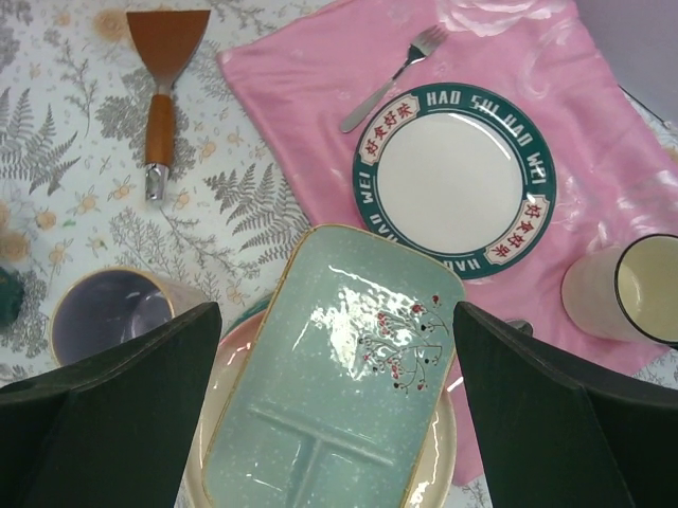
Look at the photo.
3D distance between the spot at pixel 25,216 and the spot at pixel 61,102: 12.4 cm.
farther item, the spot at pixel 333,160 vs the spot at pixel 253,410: The spot at pixel 333,160.
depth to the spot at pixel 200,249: 40.8 cm.
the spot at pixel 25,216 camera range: 40.8 cm.
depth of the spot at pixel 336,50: 43.4 cm.
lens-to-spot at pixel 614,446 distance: 6.2 cm.
